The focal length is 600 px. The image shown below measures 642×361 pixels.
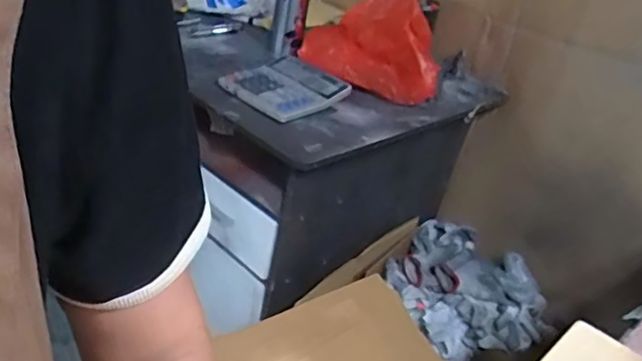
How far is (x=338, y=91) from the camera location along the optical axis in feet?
3.611

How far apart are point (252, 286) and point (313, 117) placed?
332 millimetres

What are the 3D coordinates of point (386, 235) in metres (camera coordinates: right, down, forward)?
(0.143, 0.121, 1.343)

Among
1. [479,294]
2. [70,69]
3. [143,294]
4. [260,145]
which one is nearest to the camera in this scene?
[70,69]

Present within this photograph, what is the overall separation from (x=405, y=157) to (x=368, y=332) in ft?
1.245

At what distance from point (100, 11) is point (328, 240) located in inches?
38.29

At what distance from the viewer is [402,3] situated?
46.73 inches

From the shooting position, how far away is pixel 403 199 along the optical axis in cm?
138.9

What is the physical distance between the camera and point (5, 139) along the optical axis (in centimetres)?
18.9

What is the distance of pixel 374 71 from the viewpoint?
1.216 meters

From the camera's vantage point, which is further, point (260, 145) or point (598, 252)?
point (598, 252)

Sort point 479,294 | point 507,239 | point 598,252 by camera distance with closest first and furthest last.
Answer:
point 598,252 < point 479,294 < point 507,239

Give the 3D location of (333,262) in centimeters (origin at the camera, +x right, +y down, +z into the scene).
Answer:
(2.5, 16.4, 121.2)

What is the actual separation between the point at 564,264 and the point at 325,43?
665 mm

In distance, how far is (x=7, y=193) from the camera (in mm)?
187

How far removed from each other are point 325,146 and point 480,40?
2.212 feet

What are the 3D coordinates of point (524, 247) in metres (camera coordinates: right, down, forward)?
(0.461, 0.153, 1.424)

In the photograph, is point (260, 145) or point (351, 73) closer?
point (260, 145)

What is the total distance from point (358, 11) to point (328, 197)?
398 millimetres

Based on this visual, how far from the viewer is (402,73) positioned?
121.2 centimetres

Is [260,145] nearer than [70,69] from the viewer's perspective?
No

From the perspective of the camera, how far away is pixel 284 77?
3.637 ft

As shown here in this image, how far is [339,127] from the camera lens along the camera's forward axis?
1.036 meters
